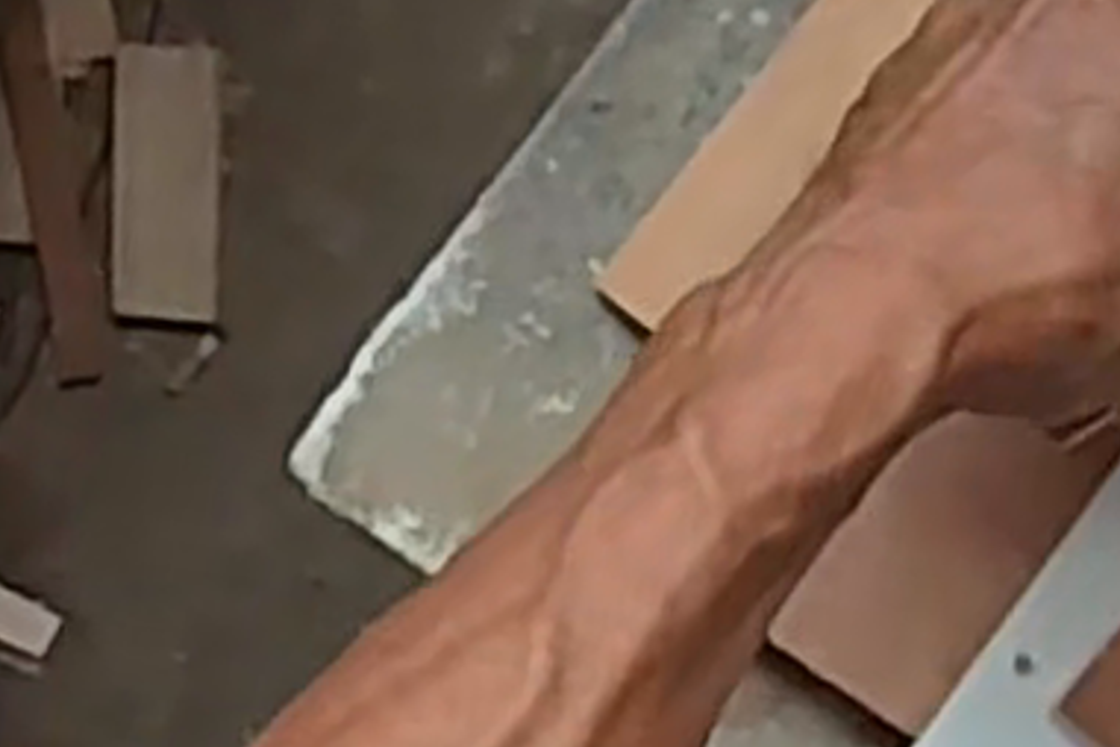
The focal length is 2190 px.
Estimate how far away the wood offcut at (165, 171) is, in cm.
113.2
